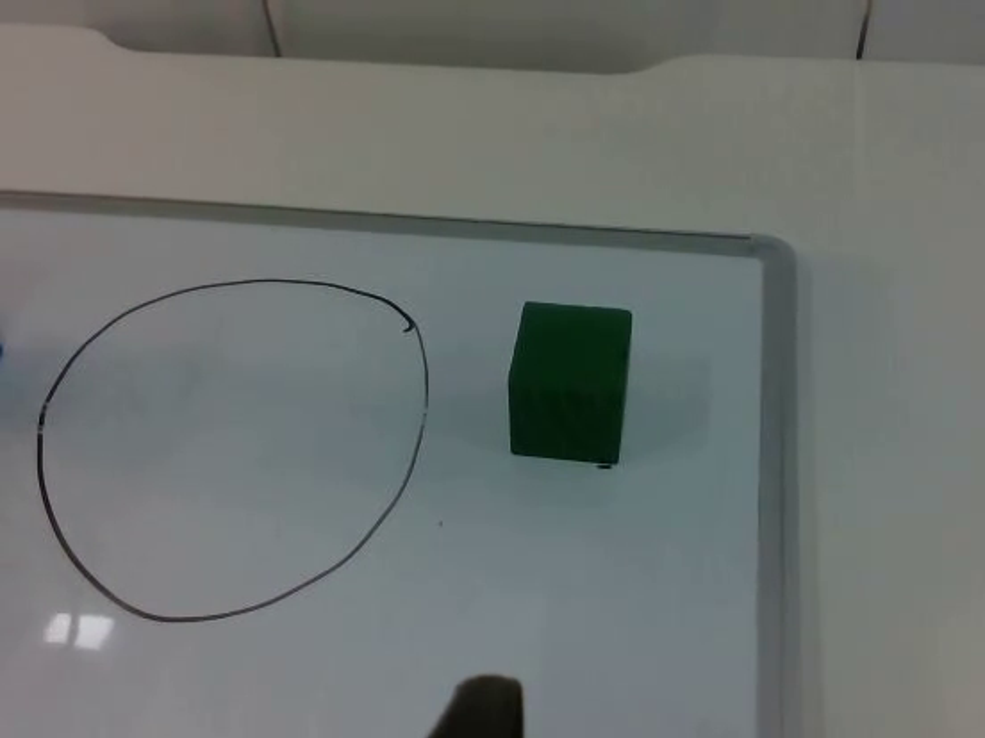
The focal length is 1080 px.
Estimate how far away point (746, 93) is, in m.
0.687
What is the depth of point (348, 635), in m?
0.429
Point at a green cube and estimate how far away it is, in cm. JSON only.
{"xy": [568, 384], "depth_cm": 45.0}
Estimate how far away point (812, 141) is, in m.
0.653
